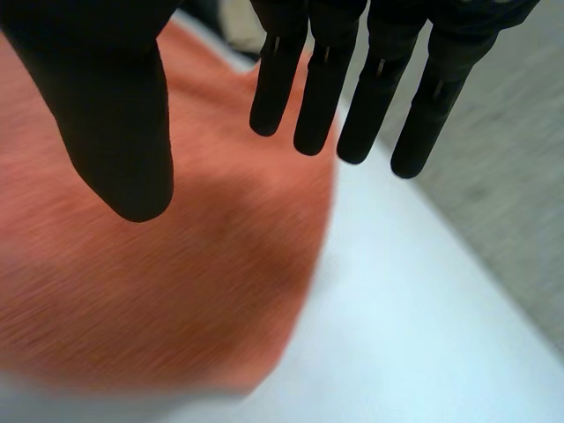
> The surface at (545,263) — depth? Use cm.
51.2
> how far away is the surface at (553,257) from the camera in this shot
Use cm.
50.4
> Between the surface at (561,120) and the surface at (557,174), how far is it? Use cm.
7.5
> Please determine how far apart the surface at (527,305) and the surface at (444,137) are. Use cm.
29.4
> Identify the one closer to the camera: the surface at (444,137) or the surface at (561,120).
surface at (561,120)
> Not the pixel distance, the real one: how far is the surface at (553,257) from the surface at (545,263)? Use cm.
1.3
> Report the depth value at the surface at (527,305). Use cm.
53.0
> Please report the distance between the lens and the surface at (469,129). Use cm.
56.4
